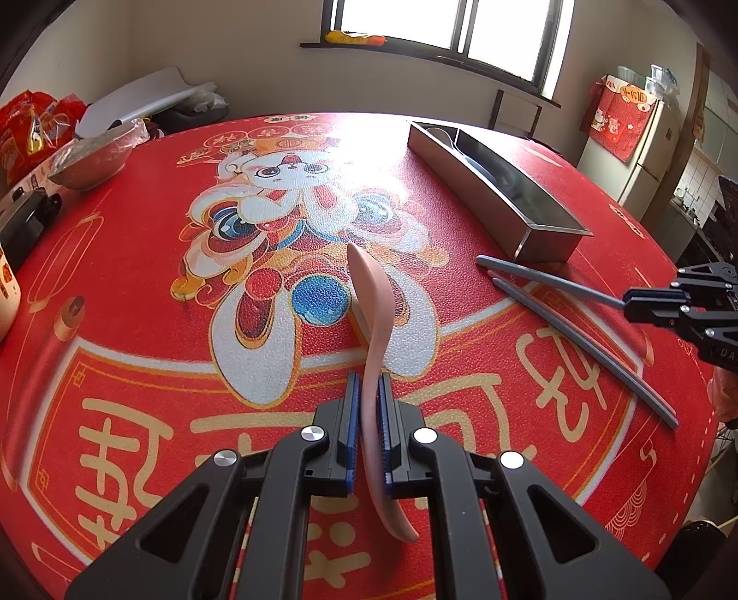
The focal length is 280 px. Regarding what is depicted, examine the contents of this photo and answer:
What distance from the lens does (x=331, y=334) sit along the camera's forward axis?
15.1 cm

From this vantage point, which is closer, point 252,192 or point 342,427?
point 342,427

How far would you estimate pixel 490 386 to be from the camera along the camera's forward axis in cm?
13.8

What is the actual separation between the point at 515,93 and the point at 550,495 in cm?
181.9

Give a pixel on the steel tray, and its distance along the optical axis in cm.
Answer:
(503, 203), 20.4 cm

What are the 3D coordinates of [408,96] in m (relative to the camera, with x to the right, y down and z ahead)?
(0.200, -0.996, 1.067)

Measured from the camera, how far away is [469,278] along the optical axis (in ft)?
0.631

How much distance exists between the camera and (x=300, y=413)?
121 mm

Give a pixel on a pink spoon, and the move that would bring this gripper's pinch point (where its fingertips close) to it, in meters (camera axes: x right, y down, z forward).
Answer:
(371, 296), offset (0.003, -0.040, 0.002)

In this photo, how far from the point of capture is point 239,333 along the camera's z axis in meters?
0.144

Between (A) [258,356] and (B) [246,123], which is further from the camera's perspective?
(B) [246,123]

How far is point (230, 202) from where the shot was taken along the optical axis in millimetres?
227

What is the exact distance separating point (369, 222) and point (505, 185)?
20.6cm

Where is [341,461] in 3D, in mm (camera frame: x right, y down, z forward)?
(-7, 44, 73)

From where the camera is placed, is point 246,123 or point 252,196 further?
point 246,123

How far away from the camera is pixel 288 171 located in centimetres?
27.5

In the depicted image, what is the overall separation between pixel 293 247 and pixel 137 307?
0.393 ft

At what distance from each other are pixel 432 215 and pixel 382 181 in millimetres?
73

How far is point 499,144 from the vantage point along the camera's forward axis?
49.7 centimetres
